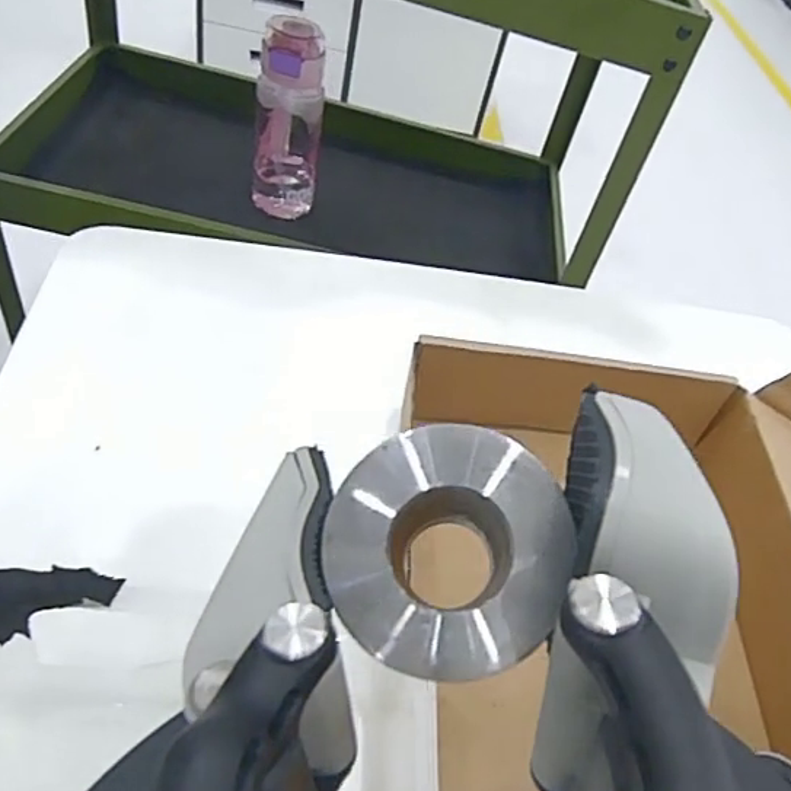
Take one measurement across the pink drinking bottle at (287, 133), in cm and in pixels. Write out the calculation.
Actual span ≈ 22.7 cm
Edge pixels: (284, 219), (293, 14)
Span in the image = √((293 − 284)² + (219 − 14)²) = 205 px
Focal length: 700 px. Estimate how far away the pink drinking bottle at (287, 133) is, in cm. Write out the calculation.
Distance from the camera = focal length × actual span ÷ span in the image = 700 × 22.7 ÷ 205 = 77.5 cm
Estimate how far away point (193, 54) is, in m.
1.93
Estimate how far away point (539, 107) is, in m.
2.21
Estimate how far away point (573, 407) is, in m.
0.45
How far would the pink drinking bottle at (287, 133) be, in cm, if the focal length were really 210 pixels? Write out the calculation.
Distance from the camera = focal length × actual span ÷ span in the image = 210 × 22.7 ÷ 205 = 23.3 cm
